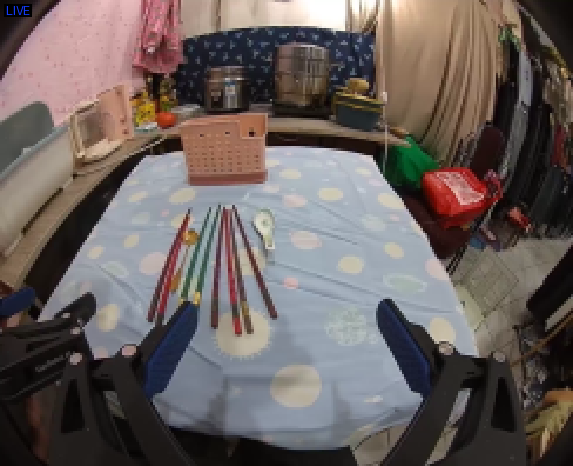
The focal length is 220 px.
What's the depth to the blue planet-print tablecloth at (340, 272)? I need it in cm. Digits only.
29.7
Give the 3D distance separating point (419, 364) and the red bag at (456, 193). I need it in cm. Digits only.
107.6
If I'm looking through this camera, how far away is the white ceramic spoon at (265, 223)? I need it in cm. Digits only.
36.7
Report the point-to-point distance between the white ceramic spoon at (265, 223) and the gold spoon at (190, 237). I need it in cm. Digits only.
12.6
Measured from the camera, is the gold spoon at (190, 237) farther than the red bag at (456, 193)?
No
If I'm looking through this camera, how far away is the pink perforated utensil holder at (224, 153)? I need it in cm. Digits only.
42.4
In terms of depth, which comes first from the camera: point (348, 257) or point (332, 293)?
point (332, 293)
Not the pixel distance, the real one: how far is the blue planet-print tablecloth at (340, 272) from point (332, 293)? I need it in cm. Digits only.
3.7
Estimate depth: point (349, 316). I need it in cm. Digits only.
24.9
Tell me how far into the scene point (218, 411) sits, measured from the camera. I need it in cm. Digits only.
16.1
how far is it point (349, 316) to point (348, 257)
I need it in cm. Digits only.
9.7
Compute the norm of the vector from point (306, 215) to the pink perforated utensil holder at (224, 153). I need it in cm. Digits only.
21.7
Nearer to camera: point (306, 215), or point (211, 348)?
point (211, 348)
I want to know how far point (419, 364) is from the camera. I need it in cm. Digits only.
6.3
